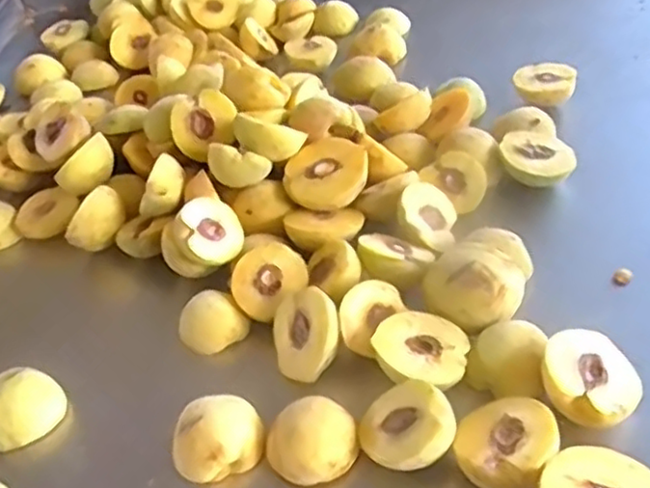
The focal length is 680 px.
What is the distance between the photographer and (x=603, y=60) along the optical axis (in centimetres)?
86.0

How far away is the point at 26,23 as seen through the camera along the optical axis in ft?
3.880

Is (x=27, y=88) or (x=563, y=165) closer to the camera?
(x=563, y=165)

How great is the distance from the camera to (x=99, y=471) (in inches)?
20.15

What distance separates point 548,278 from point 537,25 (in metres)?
0.491

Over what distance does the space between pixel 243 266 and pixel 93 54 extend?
58.2cm

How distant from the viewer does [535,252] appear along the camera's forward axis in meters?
0.621

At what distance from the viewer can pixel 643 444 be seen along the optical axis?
48.2 cm

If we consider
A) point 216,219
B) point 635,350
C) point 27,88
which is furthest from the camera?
point 27,88

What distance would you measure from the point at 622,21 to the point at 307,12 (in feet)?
1.447

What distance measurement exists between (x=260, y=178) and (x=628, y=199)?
0.359 m

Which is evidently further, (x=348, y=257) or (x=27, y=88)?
(x=27, y=88)

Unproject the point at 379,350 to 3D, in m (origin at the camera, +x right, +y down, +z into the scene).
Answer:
(0.041, 0.080, 0.512)

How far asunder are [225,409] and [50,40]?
775 millimetres

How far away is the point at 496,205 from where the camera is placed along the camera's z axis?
0.679 m

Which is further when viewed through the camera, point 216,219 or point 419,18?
point 419,18

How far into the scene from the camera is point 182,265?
2.086ft

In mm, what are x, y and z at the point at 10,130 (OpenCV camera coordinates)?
(-375, -135, 813)

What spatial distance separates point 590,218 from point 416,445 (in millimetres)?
322

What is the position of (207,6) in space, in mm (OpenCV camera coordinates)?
(-171, -347, 995)

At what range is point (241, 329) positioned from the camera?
0.582 m

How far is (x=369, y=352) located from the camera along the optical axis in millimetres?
528

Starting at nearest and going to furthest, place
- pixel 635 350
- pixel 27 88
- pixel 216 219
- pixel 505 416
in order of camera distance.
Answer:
pixel 505 416, pixel 635 350, pixel 216 219, pixel 27 88
